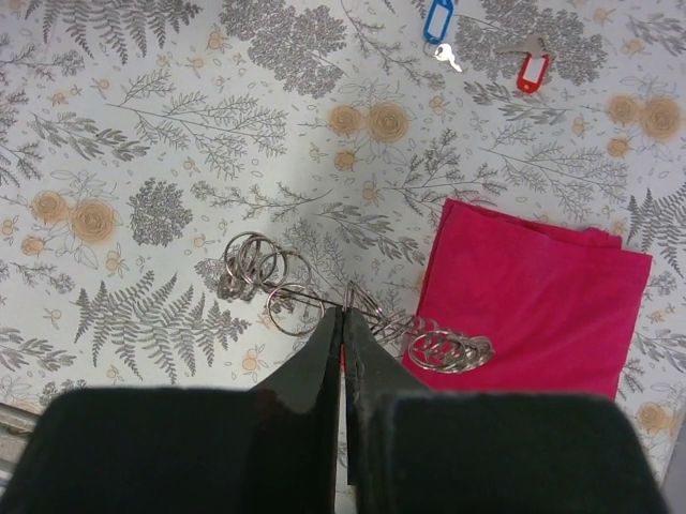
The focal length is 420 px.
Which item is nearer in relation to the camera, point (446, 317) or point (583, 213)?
point (446, 317)

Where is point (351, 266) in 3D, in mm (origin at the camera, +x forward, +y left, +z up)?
(397, -4, -4)

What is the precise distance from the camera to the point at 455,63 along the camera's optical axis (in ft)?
1.338

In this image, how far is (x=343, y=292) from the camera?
0.396 m

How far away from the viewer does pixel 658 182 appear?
16.56 inches

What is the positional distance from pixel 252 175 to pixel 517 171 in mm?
256

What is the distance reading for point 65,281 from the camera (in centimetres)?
37.9

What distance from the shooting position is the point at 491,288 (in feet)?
1.254

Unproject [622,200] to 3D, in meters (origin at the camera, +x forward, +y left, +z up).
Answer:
(0.417, -0.277, 0.061)

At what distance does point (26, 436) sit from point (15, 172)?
239mm

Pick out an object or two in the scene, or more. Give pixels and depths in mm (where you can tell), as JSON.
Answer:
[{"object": "red key tag", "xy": [531, 72], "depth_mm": 409}, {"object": "red cloth", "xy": [537, 300], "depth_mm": 388}, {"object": "keyring", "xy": [281, 281]}, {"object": "blue key tag", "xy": [437, 19], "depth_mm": 405}]

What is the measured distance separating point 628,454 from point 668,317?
19.46 inches

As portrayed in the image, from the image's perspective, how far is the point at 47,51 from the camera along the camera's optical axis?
382 mm

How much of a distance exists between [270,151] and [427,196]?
0.507 feet

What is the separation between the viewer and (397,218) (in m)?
0.401

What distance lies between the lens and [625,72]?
0.420 meters
